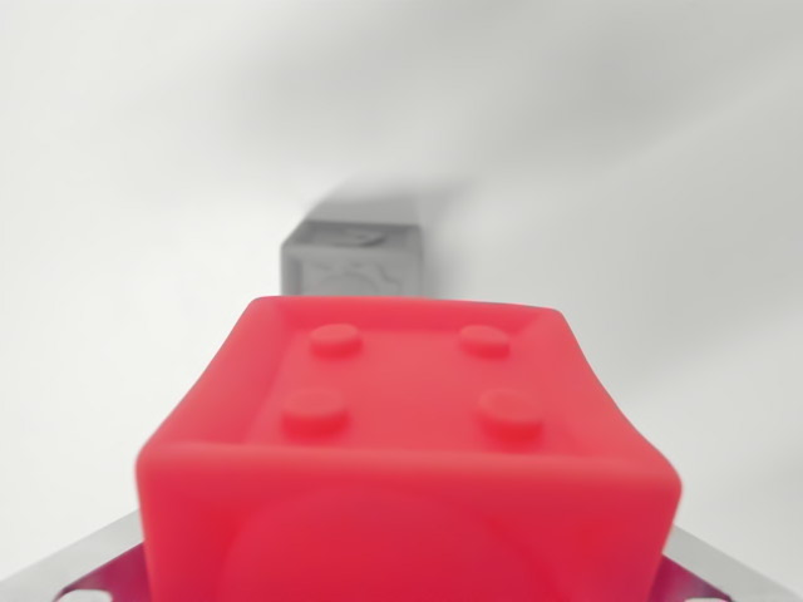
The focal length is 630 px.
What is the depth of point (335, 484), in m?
0.066
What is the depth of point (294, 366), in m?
0.084
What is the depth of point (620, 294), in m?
0.299
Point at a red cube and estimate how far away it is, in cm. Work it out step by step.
Location: (366, 450)
Edge pixels: (143, 449), (654, 449)
Size in pixels = 654 - 143 = 511 px
True size ~ 5.5 cm
Distance from the camera = focal length * true size / size in pixels = 630 * 5.5 / 511 = 6.8 cm
